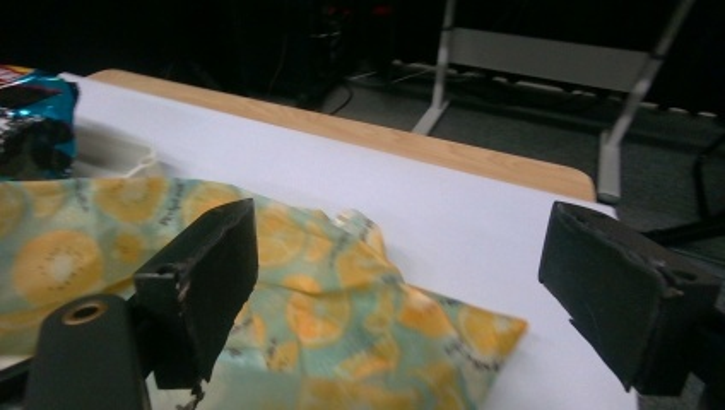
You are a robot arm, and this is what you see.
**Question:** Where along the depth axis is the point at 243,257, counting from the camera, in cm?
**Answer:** About 8.8 cm.

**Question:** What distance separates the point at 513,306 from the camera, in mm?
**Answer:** About 281 mm from the camera.

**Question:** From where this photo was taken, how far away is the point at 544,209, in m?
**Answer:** It's 0.357 m away.

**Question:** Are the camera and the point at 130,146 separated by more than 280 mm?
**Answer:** yes

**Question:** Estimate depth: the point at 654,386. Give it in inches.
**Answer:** It's roughly 2.6 in from the lens.

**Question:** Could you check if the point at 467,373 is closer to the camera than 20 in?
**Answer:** yes

